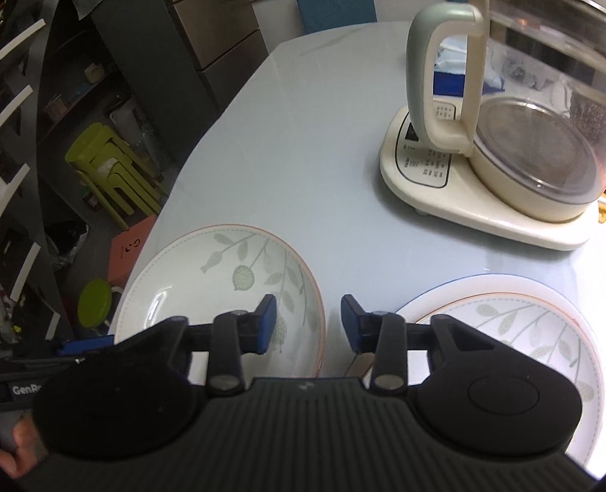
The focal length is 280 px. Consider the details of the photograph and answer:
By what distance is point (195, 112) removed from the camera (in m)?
1.211

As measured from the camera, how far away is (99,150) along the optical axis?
1041 mm

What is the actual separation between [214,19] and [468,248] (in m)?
1.319

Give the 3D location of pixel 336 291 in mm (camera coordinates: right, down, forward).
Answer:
(23, 48, 224)

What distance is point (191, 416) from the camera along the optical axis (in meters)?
0.041

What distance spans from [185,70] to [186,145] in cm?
52.2

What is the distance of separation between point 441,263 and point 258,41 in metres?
1.539

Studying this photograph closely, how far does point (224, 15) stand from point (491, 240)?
138.4cm

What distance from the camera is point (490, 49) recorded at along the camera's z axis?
12.2 centimetres

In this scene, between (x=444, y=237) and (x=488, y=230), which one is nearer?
(x=488, y=230)

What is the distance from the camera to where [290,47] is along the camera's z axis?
25.16 inches

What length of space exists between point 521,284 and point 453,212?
8.3cm

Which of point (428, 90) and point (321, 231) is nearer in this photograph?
point (428, 90)

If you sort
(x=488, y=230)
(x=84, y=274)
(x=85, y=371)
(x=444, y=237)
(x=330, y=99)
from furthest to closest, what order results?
(x=84, y=274) → (x=330, y=99) → (x=444, y=237) → (x=488, y=230) → (x=85, y=371)

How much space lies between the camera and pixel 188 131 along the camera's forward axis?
1340 mm

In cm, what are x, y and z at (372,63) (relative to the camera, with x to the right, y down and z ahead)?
(12.7, -32.8, 46.6)

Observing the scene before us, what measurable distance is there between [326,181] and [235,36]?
49.46 inches

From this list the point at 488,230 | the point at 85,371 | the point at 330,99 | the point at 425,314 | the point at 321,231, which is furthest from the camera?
the point at 330,99

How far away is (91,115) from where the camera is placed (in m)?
1.564

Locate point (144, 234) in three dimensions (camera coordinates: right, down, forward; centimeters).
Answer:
(-85.4, 1.0, 130.9)

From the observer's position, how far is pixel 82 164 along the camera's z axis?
0.990 meters

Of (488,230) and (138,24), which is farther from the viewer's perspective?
(138,24)

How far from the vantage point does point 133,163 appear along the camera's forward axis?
4.166ft
